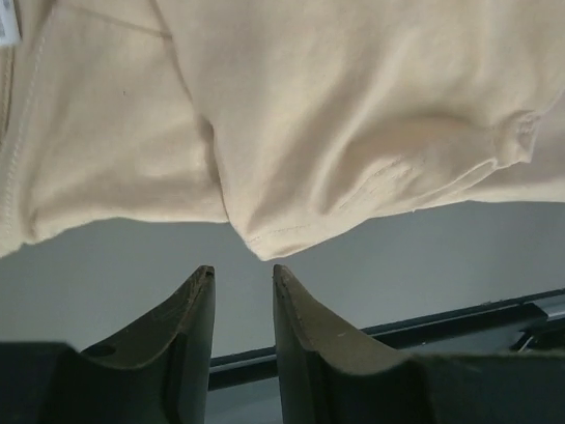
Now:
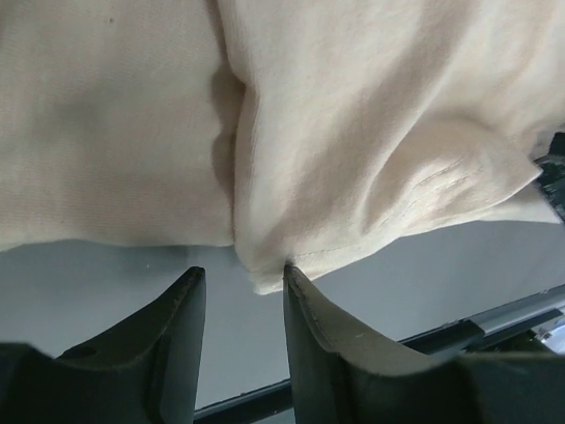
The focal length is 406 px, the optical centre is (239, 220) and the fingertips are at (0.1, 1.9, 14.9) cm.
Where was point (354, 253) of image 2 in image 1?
[324, 230]
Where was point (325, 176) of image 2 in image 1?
[287, 171]
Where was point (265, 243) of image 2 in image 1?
[252, 220]
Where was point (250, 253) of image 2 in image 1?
[242, 228]
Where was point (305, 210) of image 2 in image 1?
[276, 197]
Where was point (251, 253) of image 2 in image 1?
[243, 228]
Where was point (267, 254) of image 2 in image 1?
[255, 228]
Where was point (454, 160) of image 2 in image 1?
[400, 154]
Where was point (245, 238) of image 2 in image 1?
[235, 218]
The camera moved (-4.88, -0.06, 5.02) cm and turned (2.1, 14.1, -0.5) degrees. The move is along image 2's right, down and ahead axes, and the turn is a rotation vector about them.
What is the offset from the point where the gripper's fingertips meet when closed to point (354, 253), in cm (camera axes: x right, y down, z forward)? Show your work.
Match in image 1: (324, 230)
Lens distortion: small
Corrected for the turn = (324, 230) rotated by (-2.1, -14.1, 0.5) degrees = (223, 245)
Disparity in x = 223 - 354 = -131 px
Pixels from centre = 223 - 239 = -16 px
Depth = (focal length * move right - pixels from centre * move ahead) / disparity = (406 * (-4.88) - (-16) * 5.02) / (-131) = (-1981.28 - (-80.32)) / (-131) = -1900.96 / (-131) = 14.5 cm
Right of the camera = (x - centre x) * depth / focal length = (354 - 239) * 14.5 / 406 = 4.1 cm
Down from the camera = (y - centre y) * depth / focal length = (253 - 220) * 14.5 / 406 = 1.2 cm
From the fingertips = (right, down, depth) - fingertips = (4.1, 1.2, 14.5) - (0.1, 1.9, 14.9) = (4.0, -0.7, -0.4) cm
Would the fingertips close on that exact spot? maybe
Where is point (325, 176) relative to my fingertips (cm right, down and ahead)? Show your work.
Match in image 1: (287, 171)
Lens distortion: small
Corrected for the turn = (287, 171) rotated by (-2.1, -14.1, 0.5) degrees = (187, 186)
Disparity in x = 187 - 325 = -138 px
Pixels from centre = 187 - 239 = -52 px
Depth = (focal length * move right - pixels from centre * move ahead) / disparity = (406 * (-4.88) - (-52) * 5.02) / (-138) = (-1981.28 - (-261.04)) / (-138) = -1720.24 / (-138) = 12.5 cm
Right of the camera = (x - centre x) * depth / focal length = (325 - 239) * 12.5 / 406 = 2.6 cm
Down from the camera = (y - centre y) * depth / focal length = (176 - 220) * 12.5 / 406 = -1.4 cm
From the fingertips = (right, down, depth) - fingertips = (2.6, -1.4, 12.5) - (0.1, 1.9, 14.9) = (2.5, -3.3, -2.4) cm
Would the fingertips close on that exact spot? no
